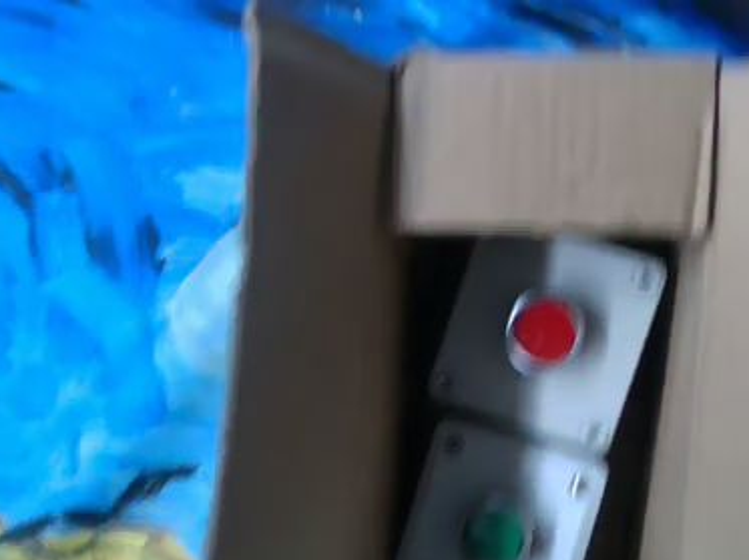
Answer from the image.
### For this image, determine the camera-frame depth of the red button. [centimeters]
32.8 cm

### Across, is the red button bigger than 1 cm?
Yes

